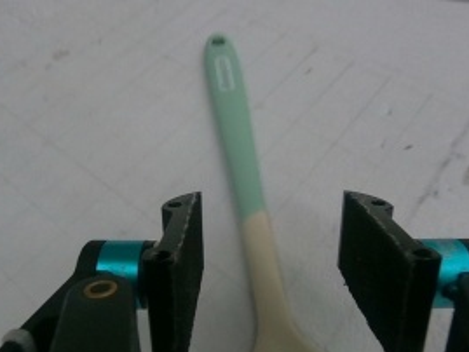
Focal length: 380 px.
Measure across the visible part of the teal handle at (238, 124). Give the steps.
Actual size ≈ 1.3 cm
Edge pixels: (219, 129), (250, 122)
Apparent size = √((250 − 219)² + (129 − 122)²) = 32 px
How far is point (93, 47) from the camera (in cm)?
19.6
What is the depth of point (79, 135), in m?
0.165
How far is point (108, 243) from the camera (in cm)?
8.3
